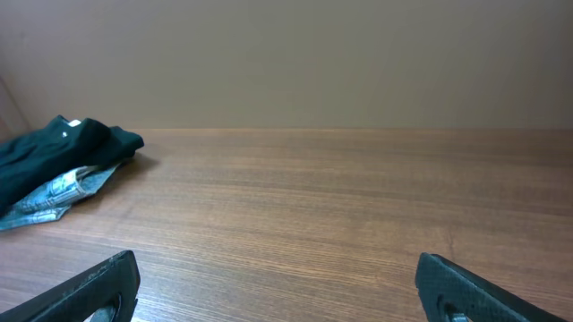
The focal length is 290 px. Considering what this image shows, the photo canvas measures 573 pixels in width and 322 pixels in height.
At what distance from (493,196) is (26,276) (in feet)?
1.95

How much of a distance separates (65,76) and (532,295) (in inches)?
39.10

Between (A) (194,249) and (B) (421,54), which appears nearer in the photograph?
(A) (194,249)

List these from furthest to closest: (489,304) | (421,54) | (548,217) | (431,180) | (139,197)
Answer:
(421,54)
(139,197)
(431,180)
(548,217)
(489,304)

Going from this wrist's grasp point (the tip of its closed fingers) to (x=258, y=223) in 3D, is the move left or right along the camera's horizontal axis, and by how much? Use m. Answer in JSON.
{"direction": "left", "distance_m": 0.034}

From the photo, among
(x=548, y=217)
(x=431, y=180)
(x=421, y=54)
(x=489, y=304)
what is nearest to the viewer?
(x=489, y=304)

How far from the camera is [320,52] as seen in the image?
554mm

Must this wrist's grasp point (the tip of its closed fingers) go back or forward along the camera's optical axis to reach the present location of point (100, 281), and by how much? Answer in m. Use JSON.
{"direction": "back", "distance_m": 0.020}

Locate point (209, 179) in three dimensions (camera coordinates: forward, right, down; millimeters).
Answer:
(499, -128, 33)

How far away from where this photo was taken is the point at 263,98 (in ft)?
2.08

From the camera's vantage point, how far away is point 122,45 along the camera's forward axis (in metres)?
0.66

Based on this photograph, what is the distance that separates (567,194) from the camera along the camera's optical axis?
14.39 inches

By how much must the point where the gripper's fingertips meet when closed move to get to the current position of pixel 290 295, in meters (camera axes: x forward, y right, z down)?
(0.191, 0.007, 0.099)

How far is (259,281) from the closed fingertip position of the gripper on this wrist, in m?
0.23

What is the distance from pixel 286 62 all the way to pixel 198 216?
1.139 feet

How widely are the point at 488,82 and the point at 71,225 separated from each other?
71.6 centimetres

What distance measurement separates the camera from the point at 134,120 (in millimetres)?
762

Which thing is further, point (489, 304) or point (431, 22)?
point (431, 22)

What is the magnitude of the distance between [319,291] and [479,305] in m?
0.24

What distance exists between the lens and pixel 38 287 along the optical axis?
1.085 ft

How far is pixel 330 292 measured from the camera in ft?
0.94

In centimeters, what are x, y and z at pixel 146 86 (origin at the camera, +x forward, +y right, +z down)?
(69.8, -33.2, -17.8)

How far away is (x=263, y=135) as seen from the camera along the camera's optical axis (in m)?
0.63

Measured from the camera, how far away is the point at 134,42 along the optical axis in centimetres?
64.8

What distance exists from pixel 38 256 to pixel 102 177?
16.4 centimetres

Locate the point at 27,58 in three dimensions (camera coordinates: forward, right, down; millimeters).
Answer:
(755, -673, -266)

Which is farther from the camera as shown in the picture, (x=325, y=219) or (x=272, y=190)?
(x=272, y=190)
